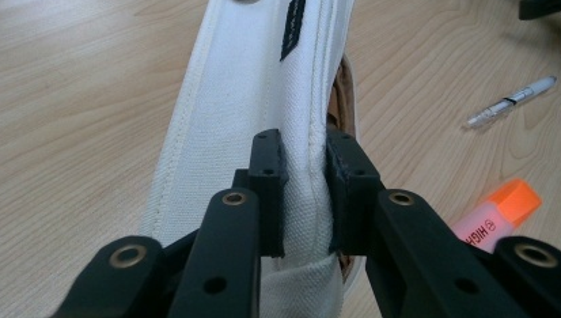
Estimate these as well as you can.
What distance is the highlighter at [499, 214] from the camera at, in centimetres? Approx. 19.2 centimeters.
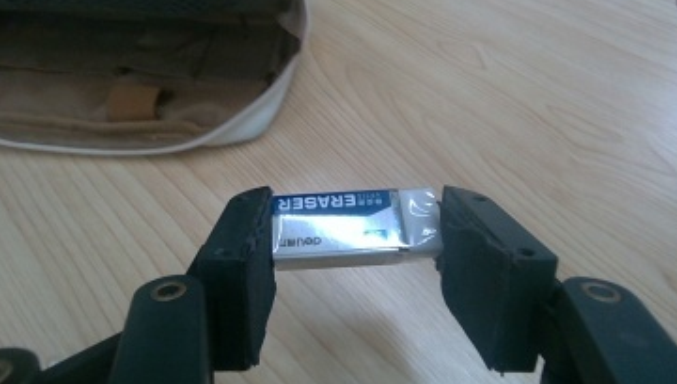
What distance is the spot at pixel [435, 281] from the camera at, in centimetres? Approx. 16.2 centimeters.
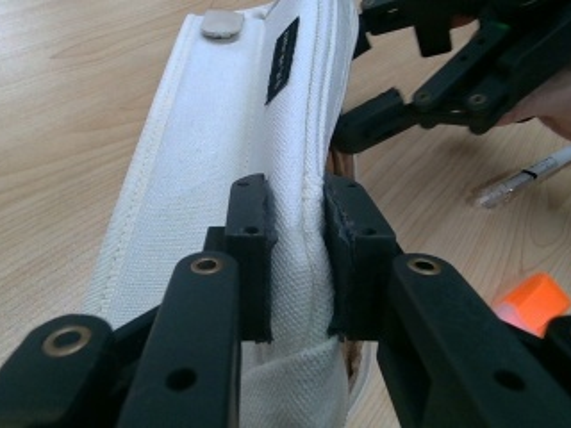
What distance is the white fabric at [222, 152] from the camera at, in centimetres? Approx. 19.9 centimeters.
